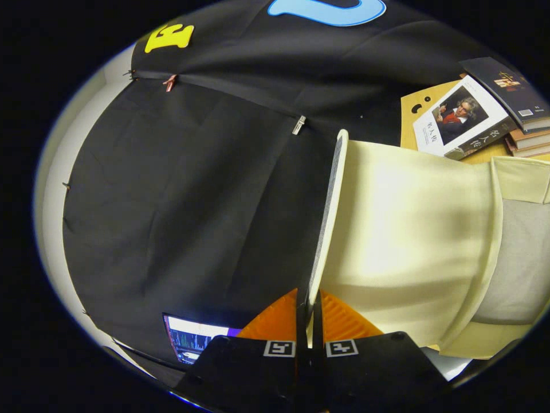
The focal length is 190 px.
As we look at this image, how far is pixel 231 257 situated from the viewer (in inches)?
26.93

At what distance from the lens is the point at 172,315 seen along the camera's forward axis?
484mm

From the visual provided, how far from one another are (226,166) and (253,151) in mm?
131

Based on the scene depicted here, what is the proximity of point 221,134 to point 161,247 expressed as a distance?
0.56 metres

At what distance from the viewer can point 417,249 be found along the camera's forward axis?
148 millimetres

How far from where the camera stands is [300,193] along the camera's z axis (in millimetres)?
774

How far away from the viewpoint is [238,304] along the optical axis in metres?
0.67

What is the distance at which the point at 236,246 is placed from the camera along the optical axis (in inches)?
27.32

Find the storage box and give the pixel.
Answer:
(517, 258)

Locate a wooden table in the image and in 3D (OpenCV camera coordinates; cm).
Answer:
(419, 106), at (44.7, -39.3, 39.3)

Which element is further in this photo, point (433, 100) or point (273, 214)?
point (273, 214)

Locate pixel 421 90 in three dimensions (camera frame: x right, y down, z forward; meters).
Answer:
(0.494, -0.509, 0.392)

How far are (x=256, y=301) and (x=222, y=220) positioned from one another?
1.316 feet

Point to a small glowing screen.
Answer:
(194, 338)

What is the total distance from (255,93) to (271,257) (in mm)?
813

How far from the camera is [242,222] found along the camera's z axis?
70.8 centimetres

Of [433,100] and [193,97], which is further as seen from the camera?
[193,97]

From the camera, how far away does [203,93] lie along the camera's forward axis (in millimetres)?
679

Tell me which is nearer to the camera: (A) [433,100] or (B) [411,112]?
(A) [433,100]

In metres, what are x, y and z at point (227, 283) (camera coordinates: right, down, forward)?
(-0.201, 0.340, 0.669)

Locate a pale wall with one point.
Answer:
(53,189)

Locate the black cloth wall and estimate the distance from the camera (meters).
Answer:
[180,195], 0.654 meters
